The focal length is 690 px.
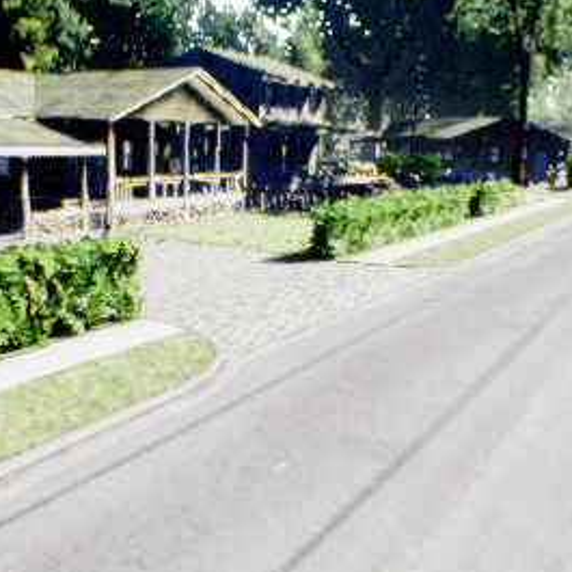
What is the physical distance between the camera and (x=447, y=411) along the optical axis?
10.7 metres

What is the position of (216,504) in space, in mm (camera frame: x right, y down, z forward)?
(-791, 2415, 7445)

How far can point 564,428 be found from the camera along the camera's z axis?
10.3 metres

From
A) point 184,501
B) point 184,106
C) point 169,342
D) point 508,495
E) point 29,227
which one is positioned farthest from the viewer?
point 184,106

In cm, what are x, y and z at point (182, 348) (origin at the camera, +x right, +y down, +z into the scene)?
(-197, 118, 1260)

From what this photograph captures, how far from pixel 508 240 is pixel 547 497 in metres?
22.8

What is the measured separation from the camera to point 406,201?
27928mm

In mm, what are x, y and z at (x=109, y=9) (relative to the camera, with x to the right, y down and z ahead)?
(-15337, -23328, 58698)

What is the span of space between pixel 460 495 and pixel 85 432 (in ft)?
15.4

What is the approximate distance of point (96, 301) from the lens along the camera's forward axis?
43.5ft

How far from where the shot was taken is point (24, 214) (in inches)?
966

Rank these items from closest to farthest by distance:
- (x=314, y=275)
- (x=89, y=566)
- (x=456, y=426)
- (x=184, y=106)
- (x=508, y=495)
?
1. (x=89, y=566)
2. (x=508, y=495)
3. (x=456, y=426)
4. (x=314, y=275)
5. (x=184, y=106)

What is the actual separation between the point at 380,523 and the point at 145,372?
17.0 feet

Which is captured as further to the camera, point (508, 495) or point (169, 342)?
point (169, 342)

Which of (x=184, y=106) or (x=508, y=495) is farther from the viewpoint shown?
(x=184, y=106)

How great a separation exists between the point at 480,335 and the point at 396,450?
655 centimetres

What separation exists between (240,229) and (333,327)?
16000 mm

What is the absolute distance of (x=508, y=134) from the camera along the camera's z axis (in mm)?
76398

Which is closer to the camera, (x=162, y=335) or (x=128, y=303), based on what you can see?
(x=162, y=335)

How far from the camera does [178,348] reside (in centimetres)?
1258

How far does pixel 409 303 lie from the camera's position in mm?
17763

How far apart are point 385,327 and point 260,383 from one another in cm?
480

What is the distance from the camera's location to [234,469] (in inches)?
326
